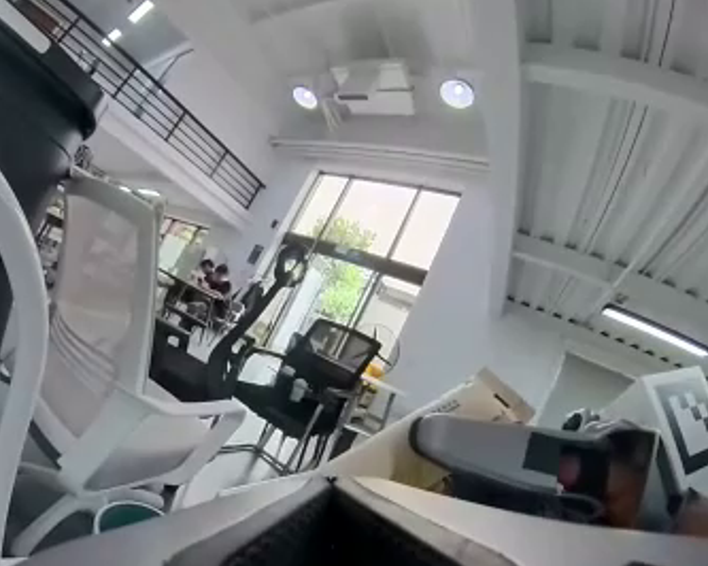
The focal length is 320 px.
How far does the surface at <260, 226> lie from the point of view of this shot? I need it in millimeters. around 5736 mm
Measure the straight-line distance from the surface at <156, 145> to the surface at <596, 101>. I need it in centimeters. around 520.2 cm
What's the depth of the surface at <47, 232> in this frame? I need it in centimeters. around 284.7 cm
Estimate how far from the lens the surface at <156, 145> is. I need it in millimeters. around 4226 mm
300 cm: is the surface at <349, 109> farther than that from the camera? yep
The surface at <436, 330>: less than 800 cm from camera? yep
